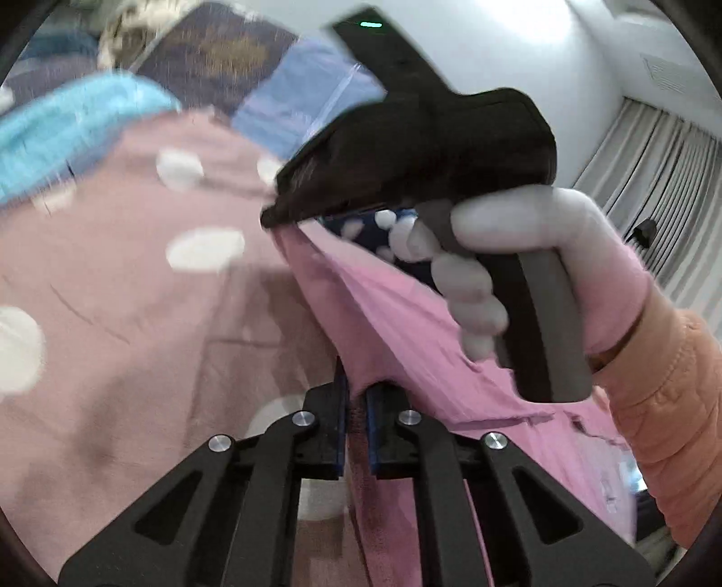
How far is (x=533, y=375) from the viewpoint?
3.68 inches

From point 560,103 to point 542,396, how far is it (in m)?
1.802

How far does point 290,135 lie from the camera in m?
0.719

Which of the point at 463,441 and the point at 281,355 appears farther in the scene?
the point at 281,355

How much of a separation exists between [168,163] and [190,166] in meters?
0.036

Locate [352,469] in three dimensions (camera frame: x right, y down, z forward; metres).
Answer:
(-0.003, 0.076, 0.103)

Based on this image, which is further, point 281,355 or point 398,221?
point 398,221

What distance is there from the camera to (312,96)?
29.10 inches

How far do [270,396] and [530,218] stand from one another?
13.8cm

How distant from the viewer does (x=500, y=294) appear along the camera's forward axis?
0.098 meters

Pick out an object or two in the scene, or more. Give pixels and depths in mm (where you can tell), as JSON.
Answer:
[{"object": "dotted mauve blanket", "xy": [135, 316], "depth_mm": 120}, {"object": "pink garment", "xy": [406, 325]}]

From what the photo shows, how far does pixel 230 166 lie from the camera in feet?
1.207

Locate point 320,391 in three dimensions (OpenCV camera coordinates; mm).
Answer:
(-14, 35, 96)

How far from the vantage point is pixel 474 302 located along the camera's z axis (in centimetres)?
10.3

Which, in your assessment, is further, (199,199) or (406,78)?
(199,199)

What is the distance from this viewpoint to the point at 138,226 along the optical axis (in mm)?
178

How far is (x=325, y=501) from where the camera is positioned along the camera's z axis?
98mm
